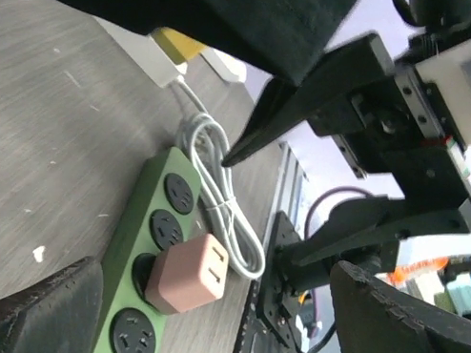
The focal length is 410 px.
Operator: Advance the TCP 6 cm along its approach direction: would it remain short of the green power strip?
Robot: Yes.
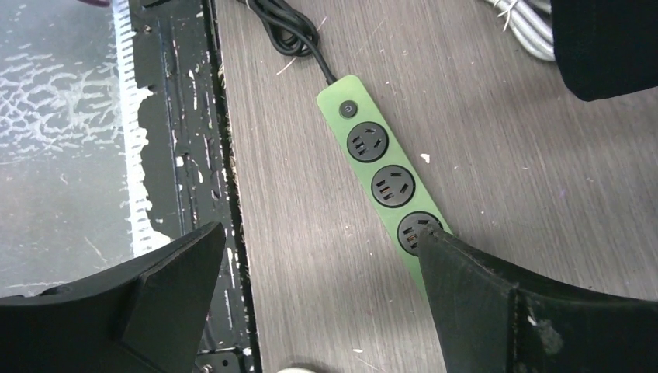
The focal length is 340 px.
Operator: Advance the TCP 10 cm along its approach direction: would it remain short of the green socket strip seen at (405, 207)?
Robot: No.
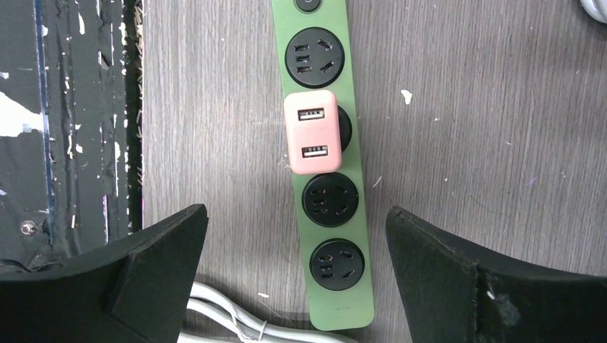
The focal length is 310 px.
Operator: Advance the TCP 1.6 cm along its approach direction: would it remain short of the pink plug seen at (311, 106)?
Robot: Yes.
